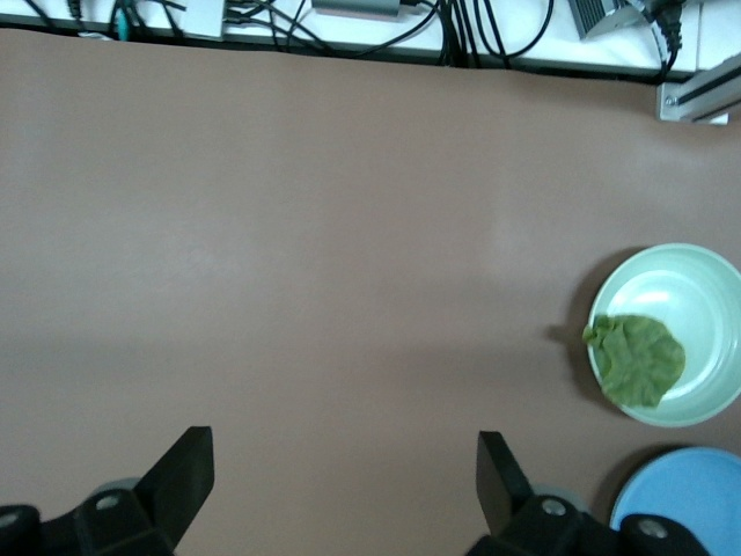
### How far is the lettuce displaced sideways from the gripper fingers, in millimetres?
right 295

### Work out how far the lettuce is from the camera's viewpoint. I need it in millimetres. Leave out the unit.
489

